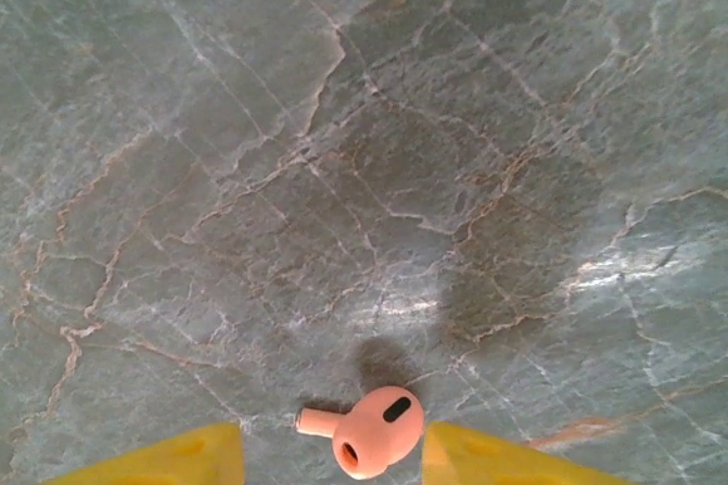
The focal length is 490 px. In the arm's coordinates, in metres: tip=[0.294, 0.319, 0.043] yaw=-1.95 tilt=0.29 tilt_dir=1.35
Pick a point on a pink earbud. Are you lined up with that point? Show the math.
Pink earbud: at (373, 431)
Spot straight below the gripper: (361, 365)
Gap right in the picture ≈ 0.005 m
Gap up in the picture ≈ -0.008 m
Picture right, in the arm's axes = (cos(yaw), sin(yaw)) = (cos(-1.95), sin(-1.95)) = (-0.370, -0.929)
Picture up, in the arm's axes = (-sin(yaw), cos(yaw)) = (0.929, -0.370)
Move = gap right × picture right + gap up × picture up = 0.005 × (-0.370, -0.929) + (-0.008) × (0.929, -0.370) = (-0.009, -0.002) m
Target = tip + move = (0.294, 0.319) + (-0.009, -0.002) = (0.285, 0.317) m
Distance to move = √((-0.009)² + (-0.002)²) = 0.009 m
Lined up (within 0.02 m)? 0.009 < 0.02, so yes
